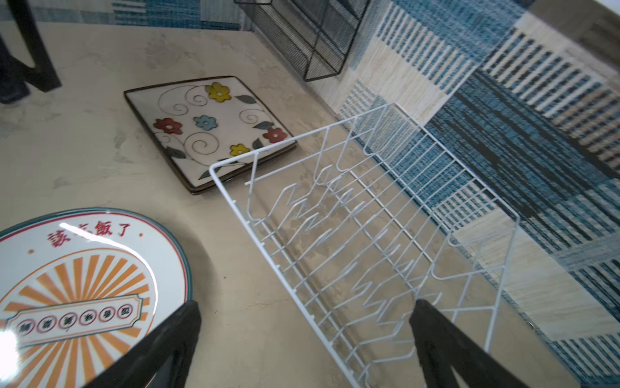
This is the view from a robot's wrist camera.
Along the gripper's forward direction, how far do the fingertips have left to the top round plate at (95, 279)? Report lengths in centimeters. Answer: About 11.0 centimeters, forward only.
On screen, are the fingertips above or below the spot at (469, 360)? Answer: In the image, the fingertips are above the spot at (469, 360).
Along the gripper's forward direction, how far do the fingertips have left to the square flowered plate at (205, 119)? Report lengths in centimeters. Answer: About 34.1 centimeters, forward only.
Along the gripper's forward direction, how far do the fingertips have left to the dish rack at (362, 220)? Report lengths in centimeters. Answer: About 30.7 centimeters, forward only.
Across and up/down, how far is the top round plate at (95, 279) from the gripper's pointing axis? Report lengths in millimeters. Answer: Move the gripper 234 millimeters to the left and 99 millimeters down.
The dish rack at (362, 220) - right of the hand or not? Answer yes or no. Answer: Yes.
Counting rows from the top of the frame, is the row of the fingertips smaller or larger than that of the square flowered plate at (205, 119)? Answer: The row number is larger for the fingertips.
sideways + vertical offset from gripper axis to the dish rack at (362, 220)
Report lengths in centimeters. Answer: The in-plane displacement from the gripper axis to the dish rack at (362, 220) amounts to 11.0 centimeters to the right and 15.5 centimeters down.
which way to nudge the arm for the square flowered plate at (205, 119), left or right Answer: Left, no doubt.
